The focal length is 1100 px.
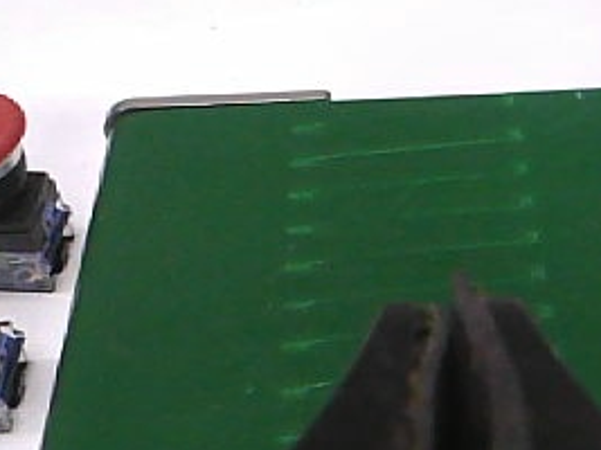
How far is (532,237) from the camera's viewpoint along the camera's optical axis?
13.65 inches

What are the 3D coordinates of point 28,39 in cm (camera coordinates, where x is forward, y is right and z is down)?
(54.0, -12.8, -8.9)

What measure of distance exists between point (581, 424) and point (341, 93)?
1.380 feet

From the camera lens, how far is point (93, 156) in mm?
487

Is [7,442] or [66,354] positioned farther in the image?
[7,442]

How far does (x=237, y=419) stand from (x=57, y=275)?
0.154 meters

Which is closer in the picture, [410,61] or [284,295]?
[284,295]

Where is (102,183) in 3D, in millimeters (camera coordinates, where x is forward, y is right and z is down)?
(384, -66, -15)

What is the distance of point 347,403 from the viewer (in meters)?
0.090

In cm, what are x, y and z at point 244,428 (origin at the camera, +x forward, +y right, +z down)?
(31.4, -1.5, 5.5)

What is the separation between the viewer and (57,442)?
0.319m

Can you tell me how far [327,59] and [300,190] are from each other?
0.520 ft

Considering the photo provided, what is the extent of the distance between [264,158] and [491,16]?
0.630 ft

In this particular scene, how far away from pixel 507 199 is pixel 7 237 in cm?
18.4

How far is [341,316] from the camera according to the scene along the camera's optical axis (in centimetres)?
33.6

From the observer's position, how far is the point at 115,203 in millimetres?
375

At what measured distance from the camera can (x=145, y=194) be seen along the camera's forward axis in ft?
1.237

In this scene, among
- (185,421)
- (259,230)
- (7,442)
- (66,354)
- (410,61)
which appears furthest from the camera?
(410,61)

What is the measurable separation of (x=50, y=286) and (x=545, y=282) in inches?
7.85

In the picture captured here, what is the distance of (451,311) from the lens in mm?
116

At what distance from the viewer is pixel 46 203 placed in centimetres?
43.0

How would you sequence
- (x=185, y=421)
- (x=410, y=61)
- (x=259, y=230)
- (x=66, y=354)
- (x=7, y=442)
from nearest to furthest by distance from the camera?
(x=185, y=421) < (x=66, y=354) < (x=259, y=230) < (x=7, y=442) < (x=410, y=61)
